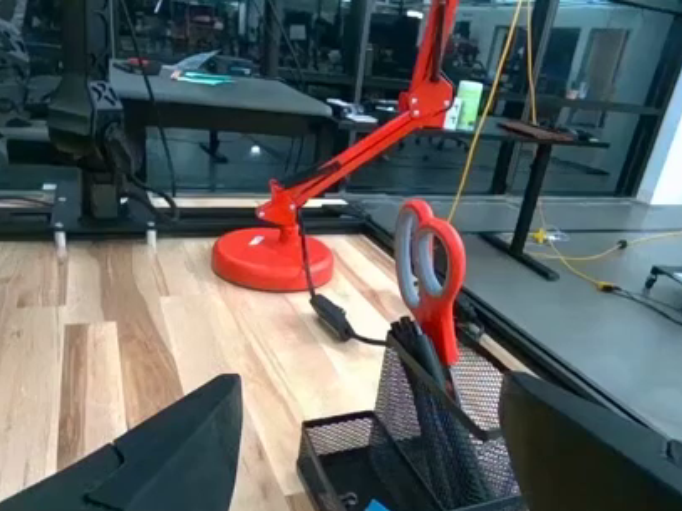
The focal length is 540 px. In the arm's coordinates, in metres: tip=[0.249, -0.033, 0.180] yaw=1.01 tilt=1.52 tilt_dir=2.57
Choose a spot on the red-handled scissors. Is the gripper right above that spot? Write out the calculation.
Red-handled scissors: pixel (429, 277)
Spot straight below the gripper: below the image
Error right in the image ≈ 0.060 m
Error up in the image ≈ 0.231 m
Image right, in the arm's axes = (cos(yaw), sin(yaw)) = (cos(1.01), sin(1.01)) = (0.532, 0.847)
Image up, in the arm's axes = (-sin(yaw), cos(yaw)) = (-0.847, 0.532)
Move = error right · image right + error up · image up = 0.060 · (0.532, 0.847) + 0.231 · (-0.847, 0.532) = (-0.164, 0.174) m
New position = tip + move = (0.249, -0.033) + (-0.164, 0.174) = (0.085, 0.141) m
Length of the move = √((-0.164)² + 0.174²) = 0.239 m
Lined up (within 0.02 m)? 0.239 ≥ 0.02, so no
